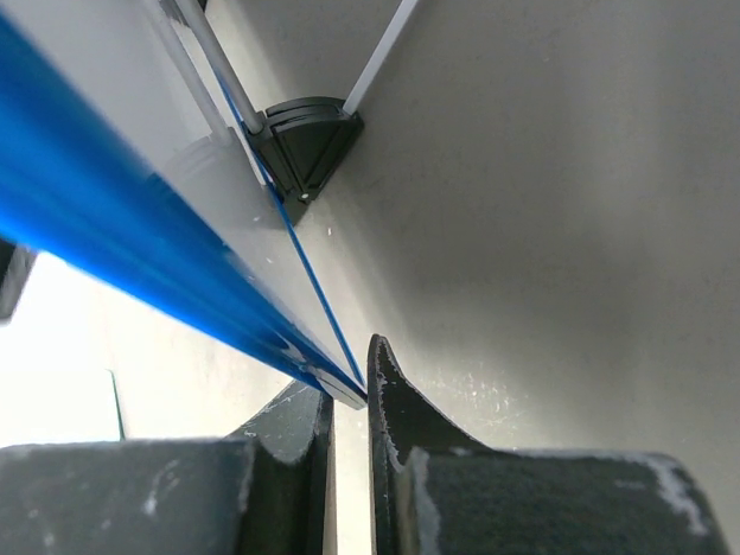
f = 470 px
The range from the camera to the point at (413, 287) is 17 cm.
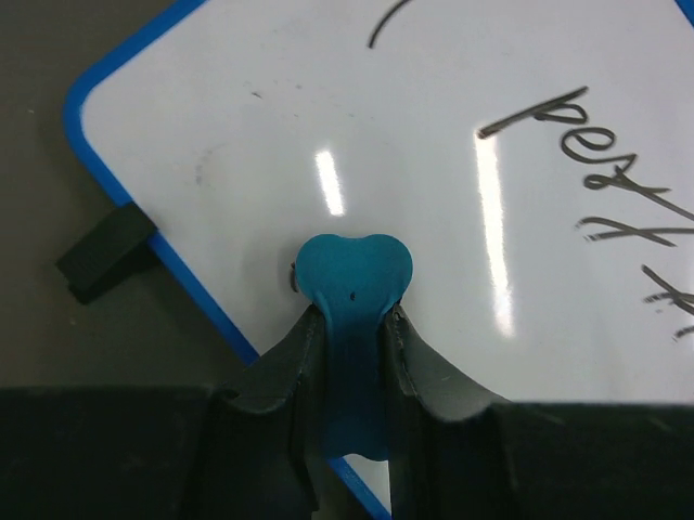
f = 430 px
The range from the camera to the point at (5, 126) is 15 cm.
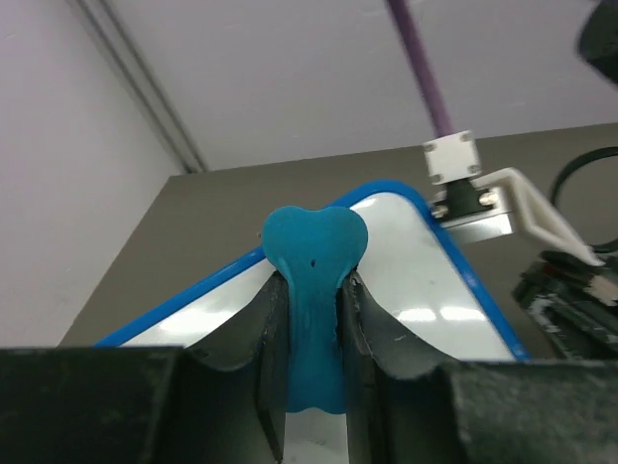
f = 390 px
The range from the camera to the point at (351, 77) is 44 cm.
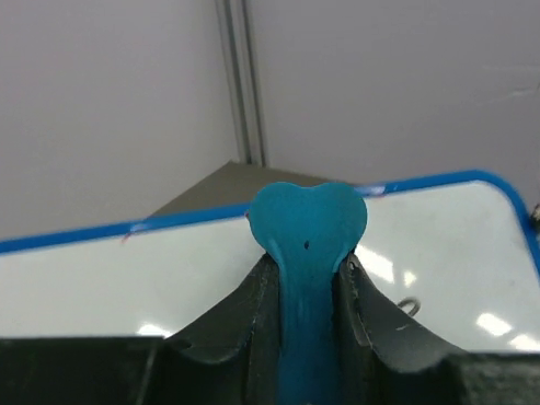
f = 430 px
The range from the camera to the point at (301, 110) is 55 cm.
